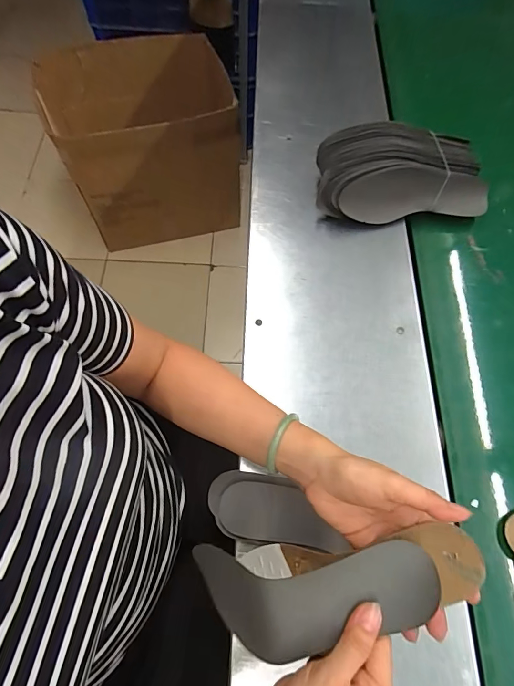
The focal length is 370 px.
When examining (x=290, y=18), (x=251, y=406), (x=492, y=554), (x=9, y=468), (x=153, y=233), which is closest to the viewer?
(x=9, y=468)

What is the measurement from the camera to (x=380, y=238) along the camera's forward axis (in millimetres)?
574

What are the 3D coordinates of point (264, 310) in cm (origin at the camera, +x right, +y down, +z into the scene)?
(1.1, -4.5, 51.6)

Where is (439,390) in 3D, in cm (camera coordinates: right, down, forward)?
(25.0, 6.5, 50.8)

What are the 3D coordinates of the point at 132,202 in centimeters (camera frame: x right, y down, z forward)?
(-41.1, -46.3, 122.8)

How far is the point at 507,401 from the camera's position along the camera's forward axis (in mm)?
507

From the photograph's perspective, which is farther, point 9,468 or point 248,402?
point 248,402

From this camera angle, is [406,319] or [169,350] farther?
[406,319]

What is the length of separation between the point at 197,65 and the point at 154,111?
0.242 m

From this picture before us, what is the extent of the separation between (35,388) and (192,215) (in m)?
1.266

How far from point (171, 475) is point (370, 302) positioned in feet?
1.157

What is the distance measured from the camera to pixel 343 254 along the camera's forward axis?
22.13 inches

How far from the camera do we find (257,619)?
0.298 metres

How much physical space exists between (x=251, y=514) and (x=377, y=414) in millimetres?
192

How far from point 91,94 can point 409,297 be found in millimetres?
1430

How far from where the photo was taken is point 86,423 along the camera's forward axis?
248mm

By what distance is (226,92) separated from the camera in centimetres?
122.0

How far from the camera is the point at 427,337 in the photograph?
0.533 meters

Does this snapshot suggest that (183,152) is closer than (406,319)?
No

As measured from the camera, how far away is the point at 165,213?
1294 millimetres

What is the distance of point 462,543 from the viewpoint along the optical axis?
0.958 feet

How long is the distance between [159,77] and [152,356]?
1.344 m

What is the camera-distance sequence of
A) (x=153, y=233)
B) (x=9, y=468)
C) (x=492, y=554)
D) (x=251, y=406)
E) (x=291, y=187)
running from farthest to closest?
(x=153, y=233) > (x=291, y=187) > (x=492, y=554) > (x=251, y=406) > (x=9, y=468)
